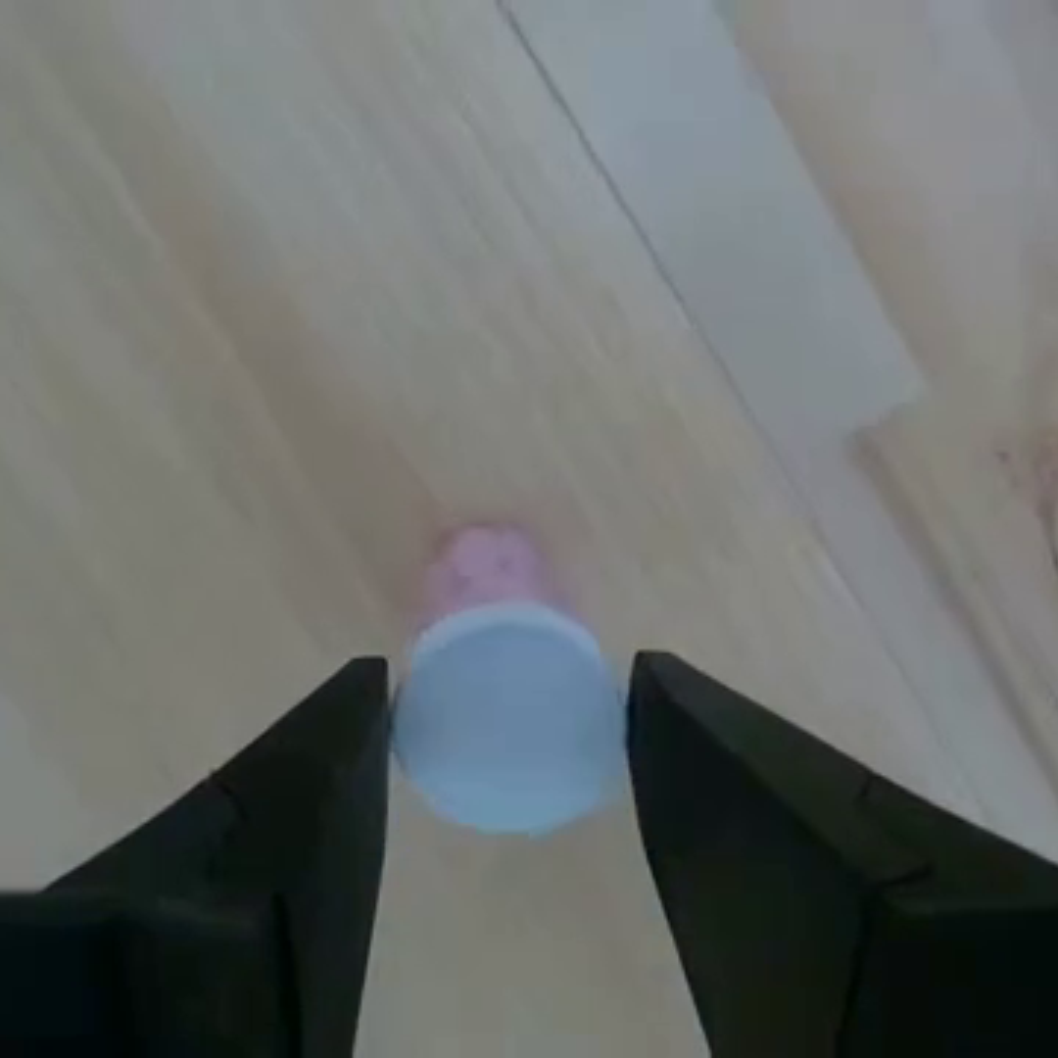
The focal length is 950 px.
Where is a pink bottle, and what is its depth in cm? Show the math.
Pixel: (498, 706)
Opposite edges: (406, 672), (614, 686)
Apparent size = √((614 - 406)² + (686 - 672)²) = 208 px
Real size ≈ 2.3 cm
Depth = focal length · real size / apparent size = 950 · 2.3 / 208 = 10.5 cm
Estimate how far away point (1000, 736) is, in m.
0.22
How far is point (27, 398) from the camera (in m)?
0.16
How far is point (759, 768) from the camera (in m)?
0.07
